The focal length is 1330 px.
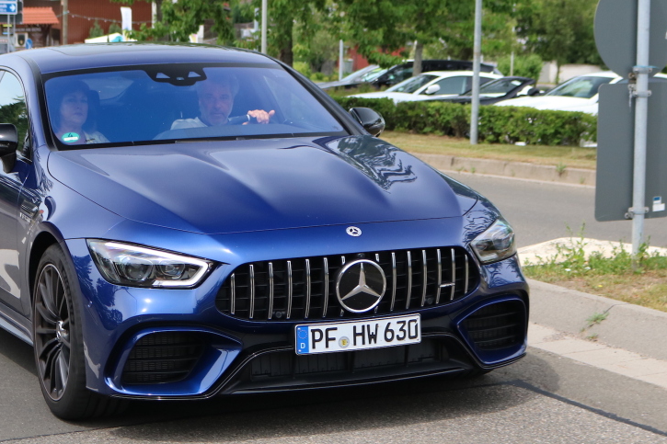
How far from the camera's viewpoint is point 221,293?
16.0 ft

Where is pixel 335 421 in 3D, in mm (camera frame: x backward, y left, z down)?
(-5383, -7, 804)

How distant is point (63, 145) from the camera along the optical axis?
589 cm

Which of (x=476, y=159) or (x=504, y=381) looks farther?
(x=476, y=159)

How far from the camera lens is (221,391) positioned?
195 inches

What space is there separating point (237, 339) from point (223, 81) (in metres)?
1.90

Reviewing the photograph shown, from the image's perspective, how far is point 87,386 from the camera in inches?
203

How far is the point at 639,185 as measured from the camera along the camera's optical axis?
8.05 meters

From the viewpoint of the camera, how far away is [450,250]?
205 inches

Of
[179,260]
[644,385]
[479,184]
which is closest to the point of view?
[179,260]

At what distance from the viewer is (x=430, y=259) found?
5.14 m

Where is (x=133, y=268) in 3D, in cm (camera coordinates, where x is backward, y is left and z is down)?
(-493, 74, 17)

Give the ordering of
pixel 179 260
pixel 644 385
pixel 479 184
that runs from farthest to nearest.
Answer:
pixel 479 184 → pixel 644 385 → pixel 179 260

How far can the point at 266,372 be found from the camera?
4998 mm

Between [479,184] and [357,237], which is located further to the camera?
[479,184]

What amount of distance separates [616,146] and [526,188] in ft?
25.3

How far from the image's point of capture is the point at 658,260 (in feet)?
27.3

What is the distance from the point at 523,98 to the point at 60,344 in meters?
22.3

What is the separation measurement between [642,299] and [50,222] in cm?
337

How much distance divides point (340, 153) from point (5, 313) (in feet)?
5.73

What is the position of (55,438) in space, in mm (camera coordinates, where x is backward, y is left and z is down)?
(-5168, 1079, 839)

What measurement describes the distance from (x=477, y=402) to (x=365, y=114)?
5.56ft

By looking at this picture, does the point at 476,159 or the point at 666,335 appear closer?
the point at 666,335
